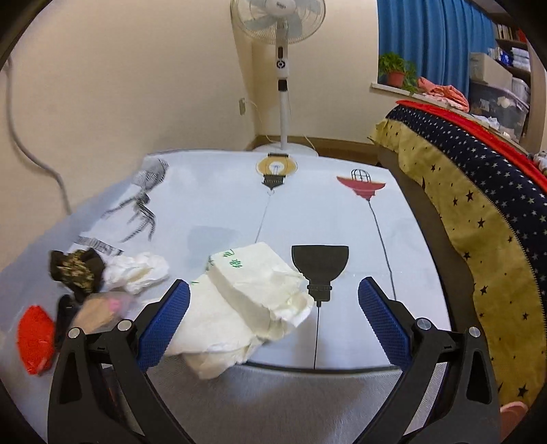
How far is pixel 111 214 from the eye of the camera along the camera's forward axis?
271 mm

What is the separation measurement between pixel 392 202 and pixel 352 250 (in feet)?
0.392

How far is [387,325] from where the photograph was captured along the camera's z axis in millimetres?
73

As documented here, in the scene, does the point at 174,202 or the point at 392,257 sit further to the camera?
the point at 174,202

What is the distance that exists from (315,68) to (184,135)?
0.952 m

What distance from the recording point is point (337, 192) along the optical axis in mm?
274

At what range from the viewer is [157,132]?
1.348 feet

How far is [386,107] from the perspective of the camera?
1073 mm

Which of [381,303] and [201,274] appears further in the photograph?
[201,274]

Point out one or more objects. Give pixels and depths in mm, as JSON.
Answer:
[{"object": "white crumpled tissue pack", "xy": [246, 304], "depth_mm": 147}, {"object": "printed white sheet", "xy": [325, 205], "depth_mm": 255}]

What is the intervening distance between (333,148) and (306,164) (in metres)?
1.122

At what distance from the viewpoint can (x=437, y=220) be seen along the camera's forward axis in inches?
16.66

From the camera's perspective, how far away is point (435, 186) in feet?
1.418

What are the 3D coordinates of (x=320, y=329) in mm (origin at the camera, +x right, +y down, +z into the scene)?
(35, 79, 140)

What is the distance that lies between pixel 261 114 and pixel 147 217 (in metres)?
1.203

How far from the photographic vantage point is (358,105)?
1102 millimetres

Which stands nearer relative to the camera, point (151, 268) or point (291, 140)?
point (151, 268)

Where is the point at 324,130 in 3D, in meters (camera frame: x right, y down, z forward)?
(0.334, -0.609, 1.249)
